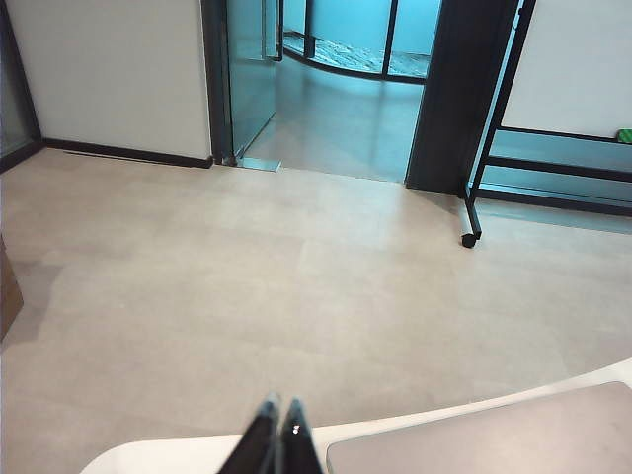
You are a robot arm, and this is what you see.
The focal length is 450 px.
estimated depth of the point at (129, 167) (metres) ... 2.4
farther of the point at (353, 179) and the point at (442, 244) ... point at (353, 179)
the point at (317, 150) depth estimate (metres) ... 2.7
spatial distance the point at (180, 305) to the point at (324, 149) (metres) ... 1.6
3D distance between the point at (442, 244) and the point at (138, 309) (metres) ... 1.2
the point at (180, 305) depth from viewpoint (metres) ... 1.5
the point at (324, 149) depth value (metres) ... 2.8
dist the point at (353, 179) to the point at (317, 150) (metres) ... 0.4
